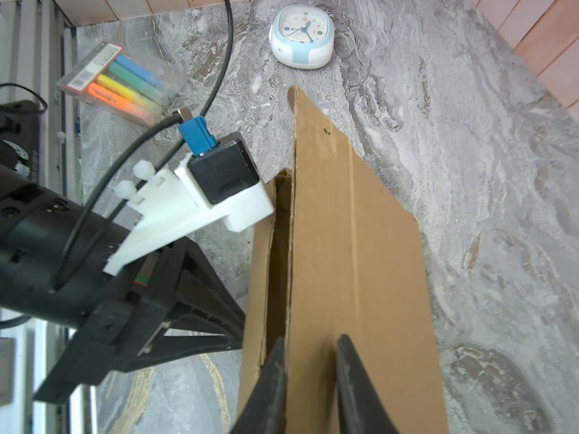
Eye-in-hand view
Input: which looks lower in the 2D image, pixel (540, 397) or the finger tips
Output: Pixel (540, 397)
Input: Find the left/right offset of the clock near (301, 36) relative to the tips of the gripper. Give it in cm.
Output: Left by 1.1 centimetres
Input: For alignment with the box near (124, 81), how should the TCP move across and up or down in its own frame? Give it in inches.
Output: Left by 10.0 inches; up by 3.1 inches
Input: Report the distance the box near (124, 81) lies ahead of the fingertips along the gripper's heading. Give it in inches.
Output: 12.7 inches
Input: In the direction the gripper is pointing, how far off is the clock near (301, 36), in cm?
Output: 37.1 centimetres
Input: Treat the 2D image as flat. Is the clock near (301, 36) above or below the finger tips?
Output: Above
